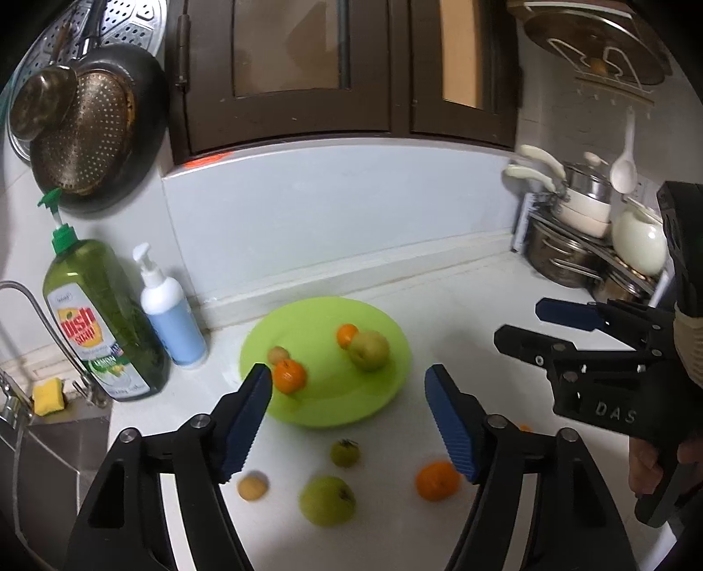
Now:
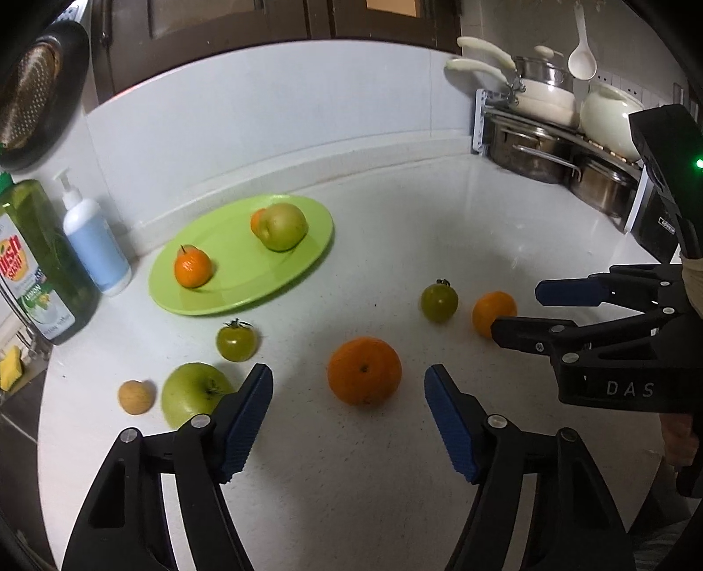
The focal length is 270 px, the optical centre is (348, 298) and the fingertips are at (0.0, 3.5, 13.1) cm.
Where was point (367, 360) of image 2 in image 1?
[444, 479]
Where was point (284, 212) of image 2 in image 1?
[374, 343]
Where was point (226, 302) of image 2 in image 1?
[325, 417]
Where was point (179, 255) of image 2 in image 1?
[279, 365]
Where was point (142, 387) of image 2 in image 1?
[256, 478]
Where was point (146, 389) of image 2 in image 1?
[259, 479]
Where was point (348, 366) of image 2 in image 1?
[431, 483]
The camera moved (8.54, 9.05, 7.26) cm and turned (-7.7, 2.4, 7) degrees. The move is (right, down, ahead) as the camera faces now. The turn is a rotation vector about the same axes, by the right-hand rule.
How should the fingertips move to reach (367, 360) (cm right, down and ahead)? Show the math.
Same point in image 1: (444, 479)
Lens distortion: too large to triangulate
Depth by eye ≈ 14.2 cm
Right of the camera = (x - centre x) × depth / focal length = (367 - 348) × 14.2 / 270 = 1.0 cm
Down from the camera = (y - centre y) × depth / focal length = (360 - 298) × 14.2 / 270 = 3.3 cm
From the fingertips = (right, down, depth) - fingertips = (1.0, 3.3, 14.2) - (0.0, 3.5, 13.1) = (1.0, -0.2, 1.1) cm
Between the fingers? maybe
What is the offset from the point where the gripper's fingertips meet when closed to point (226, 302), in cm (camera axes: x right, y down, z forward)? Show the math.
Same point in image 1: (325, 417)
Lens distortion: too large to triangulate
Depth by eye ≈ 20.7 cm
Right of the camera ≈ -10.1 cm
Down from the camera ≈ 0.4 cm
From the fingertips = (right, down, depth) - fingertips = (-10.1, 0.4, 20.7) - (0.0, 3.5, 13.1) = (-10.1, -3.1, 7.6) cm
Between the fingers? no
